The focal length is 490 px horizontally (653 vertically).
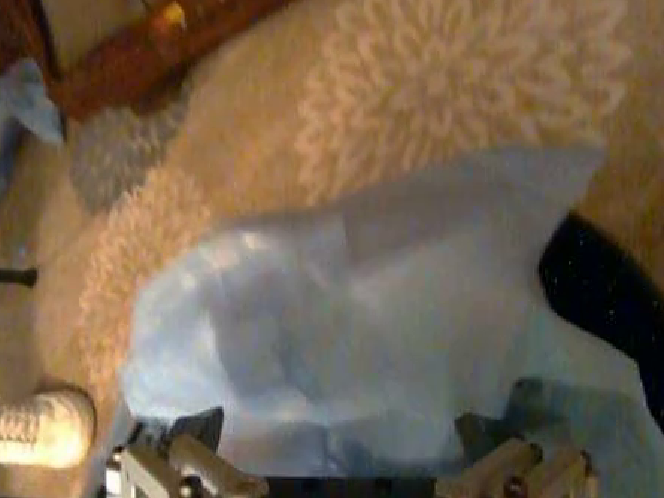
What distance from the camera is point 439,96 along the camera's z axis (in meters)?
0.666

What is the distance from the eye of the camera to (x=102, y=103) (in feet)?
2.913

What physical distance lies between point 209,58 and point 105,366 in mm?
465

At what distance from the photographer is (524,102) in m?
0.603

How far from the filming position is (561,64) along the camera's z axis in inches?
23.26

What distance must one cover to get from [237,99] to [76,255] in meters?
0.414

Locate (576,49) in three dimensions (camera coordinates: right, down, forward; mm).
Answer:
(287, -176, 587)

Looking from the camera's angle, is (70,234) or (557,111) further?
(70,234)

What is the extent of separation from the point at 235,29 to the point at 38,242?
0.599 metres

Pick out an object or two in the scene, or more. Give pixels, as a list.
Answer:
- bin (642, 343)
- bag (351, 327)

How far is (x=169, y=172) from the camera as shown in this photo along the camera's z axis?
2.929 ft

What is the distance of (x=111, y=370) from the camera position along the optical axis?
80.5cm

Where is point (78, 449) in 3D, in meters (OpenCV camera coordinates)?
(-0.408, 0.242, 0.753)

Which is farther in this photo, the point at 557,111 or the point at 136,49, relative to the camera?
the point at 136,49

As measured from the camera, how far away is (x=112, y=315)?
84.6cm

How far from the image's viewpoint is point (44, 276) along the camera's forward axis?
0.976 m

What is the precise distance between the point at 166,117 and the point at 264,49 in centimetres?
23.4
